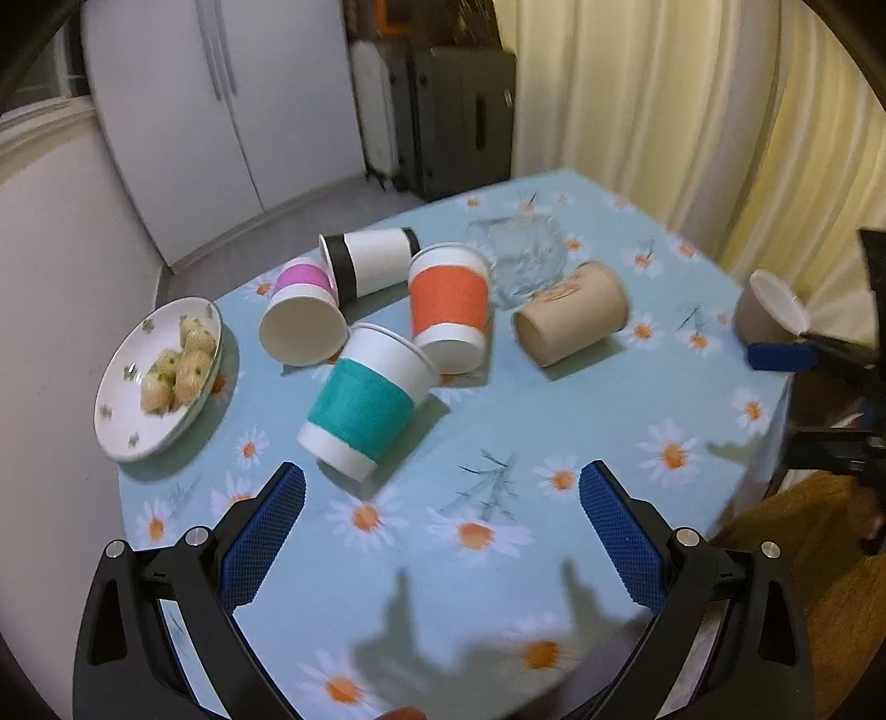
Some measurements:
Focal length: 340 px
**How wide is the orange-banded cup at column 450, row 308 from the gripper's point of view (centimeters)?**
6.4 centimeters

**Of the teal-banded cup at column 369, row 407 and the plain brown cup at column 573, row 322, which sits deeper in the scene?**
The plain brown cup

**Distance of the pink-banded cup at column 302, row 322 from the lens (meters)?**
0.261 meters

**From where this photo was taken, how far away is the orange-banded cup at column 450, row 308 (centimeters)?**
25.2 centimeters

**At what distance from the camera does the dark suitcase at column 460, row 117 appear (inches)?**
35.6 inches

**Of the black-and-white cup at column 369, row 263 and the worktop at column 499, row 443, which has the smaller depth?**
The worktop

